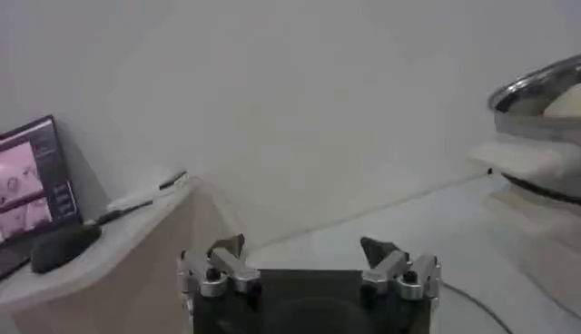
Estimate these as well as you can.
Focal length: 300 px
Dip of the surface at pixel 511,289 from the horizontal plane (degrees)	0
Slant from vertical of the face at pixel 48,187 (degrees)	18
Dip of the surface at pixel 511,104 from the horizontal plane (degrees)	77
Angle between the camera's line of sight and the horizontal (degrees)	15
